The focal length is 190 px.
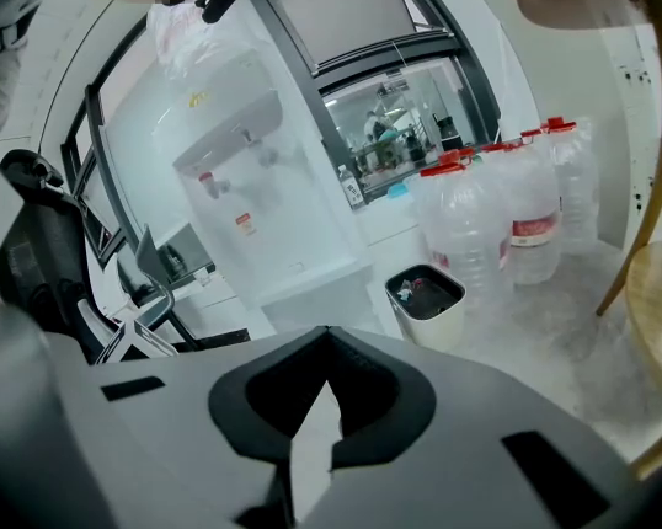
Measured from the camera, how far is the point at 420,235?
25.61 inches

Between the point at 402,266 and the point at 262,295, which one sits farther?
the point at 402,266

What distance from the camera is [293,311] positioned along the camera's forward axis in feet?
1.529

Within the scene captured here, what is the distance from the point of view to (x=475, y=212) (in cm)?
38.4

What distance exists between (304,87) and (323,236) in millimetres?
828

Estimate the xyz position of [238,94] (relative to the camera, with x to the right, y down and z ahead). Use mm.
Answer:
(-155, -271, 209)

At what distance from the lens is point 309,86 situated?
2.087ft

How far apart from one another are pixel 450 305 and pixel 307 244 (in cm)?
43.5

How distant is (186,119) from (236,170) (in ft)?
0.455

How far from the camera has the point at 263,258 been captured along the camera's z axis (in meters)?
0.373

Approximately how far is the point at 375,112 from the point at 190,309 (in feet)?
5.242

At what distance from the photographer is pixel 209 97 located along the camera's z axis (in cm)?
20.8

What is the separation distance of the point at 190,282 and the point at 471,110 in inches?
87.52

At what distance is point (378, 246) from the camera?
69.5cm

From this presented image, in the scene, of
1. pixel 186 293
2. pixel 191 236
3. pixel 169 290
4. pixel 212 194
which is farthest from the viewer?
pixel 191 236

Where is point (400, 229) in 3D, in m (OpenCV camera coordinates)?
(0.262, -0.128, 0.663)

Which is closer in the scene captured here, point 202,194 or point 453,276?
point 202,194

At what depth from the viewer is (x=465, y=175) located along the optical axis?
38.2cm

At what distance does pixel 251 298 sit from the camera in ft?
1.296

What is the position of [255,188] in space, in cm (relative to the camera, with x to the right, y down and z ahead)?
(-14.2, -13.8, 31.3)

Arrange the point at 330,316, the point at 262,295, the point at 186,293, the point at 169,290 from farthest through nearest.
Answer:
the point at 186,293 > the point at 169,290 > the point at 330,316 > the point at 262,295

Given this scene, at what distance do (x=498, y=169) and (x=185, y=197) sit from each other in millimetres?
783

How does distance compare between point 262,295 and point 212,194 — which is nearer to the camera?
point 212,194
